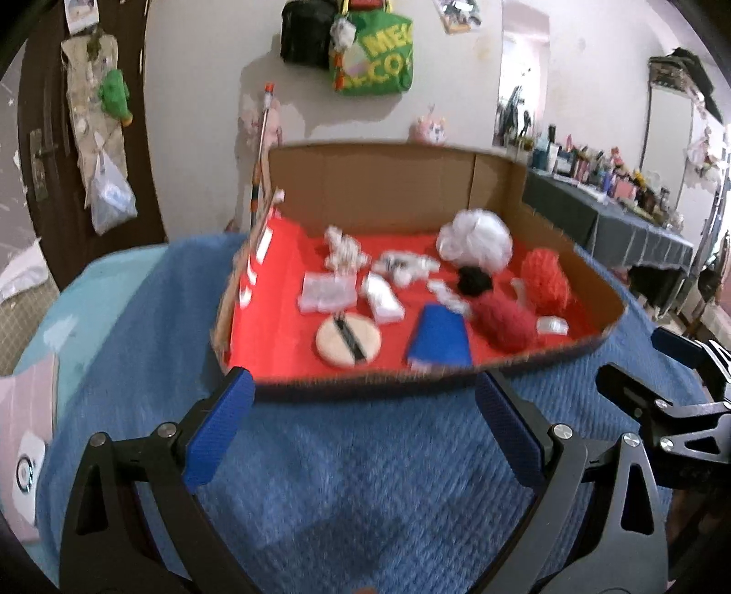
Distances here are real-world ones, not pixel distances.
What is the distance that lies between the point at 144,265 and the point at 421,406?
0.439 meters

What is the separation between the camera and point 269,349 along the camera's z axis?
0.210 m

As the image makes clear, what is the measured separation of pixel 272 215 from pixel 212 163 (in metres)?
1.117

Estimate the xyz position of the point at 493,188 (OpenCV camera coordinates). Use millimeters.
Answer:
(196, -154, 371)

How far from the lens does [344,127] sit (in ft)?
3.548

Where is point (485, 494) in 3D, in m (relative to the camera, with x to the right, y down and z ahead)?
(0.080, 0.133, 0.136)

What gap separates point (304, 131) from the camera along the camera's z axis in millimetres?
1079

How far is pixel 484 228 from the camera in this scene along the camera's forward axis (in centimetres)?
30.9

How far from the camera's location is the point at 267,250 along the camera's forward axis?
296 mm

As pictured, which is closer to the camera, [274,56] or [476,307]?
[476,307]

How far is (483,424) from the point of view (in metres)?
0.180

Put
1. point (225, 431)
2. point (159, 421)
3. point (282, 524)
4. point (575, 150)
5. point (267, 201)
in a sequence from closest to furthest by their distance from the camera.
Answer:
1. point (225, 431)
2. point (282, 524)
3. point (159, 421)
4. point (267, 201)
5. point (575, 150)

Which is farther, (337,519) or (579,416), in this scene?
(579,416)

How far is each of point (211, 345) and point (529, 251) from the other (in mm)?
401

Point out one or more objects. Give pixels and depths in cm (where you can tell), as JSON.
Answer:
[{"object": "blue blanket", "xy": [357, 480], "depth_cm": 14.8}, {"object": "orange mesh sponge", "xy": [546, 274]}, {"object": "dark door", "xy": [50, 137]}, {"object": "round beige puff", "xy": [347, 343], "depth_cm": 22.5}, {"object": "red-lined cardboard box", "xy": [411, 384], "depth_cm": 17.9}, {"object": "black scrunchie", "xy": [475, 281], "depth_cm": 27.9}]

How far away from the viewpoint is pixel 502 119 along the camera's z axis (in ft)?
3.450

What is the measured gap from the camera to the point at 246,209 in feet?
4.201

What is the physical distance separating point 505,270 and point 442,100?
3.498 ft
